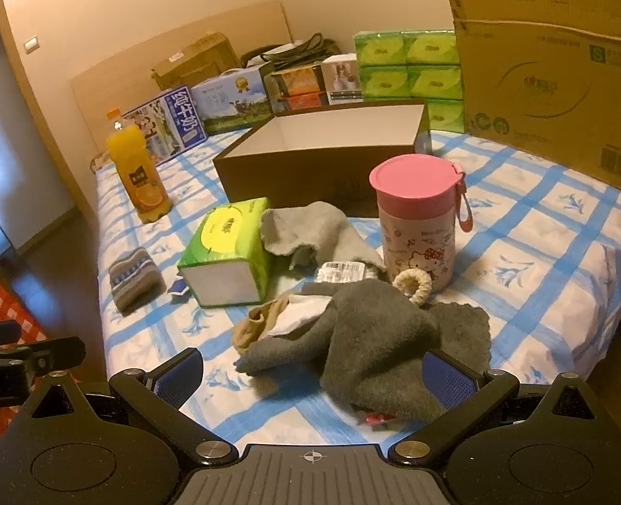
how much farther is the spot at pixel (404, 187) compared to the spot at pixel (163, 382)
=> About 22.4 cm.
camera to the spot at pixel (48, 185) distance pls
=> 228.3 cm.
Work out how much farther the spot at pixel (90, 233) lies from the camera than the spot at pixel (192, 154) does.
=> Something like 106.7 cm.
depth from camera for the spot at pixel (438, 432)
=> The depth is 6.0 cm.
